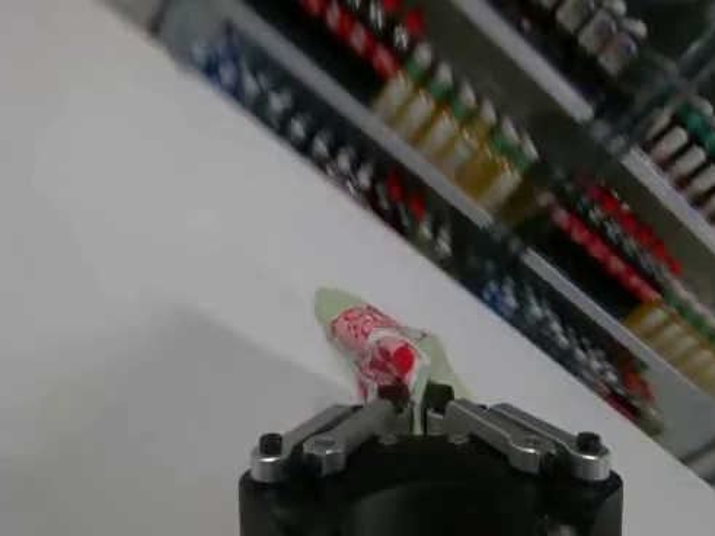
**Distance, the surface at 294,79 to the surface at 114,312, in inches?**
51.3 inches

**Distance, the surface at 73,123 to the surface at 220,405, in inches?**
9.0 inches

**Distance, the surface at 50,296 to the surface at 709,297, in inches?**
80.5 inches

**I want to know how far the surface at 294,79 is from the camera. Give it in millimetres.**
1430 millimetres

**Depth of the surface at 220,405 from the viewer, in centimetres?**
26.4 centimetres

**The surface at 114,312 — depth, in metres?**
0.263 metres

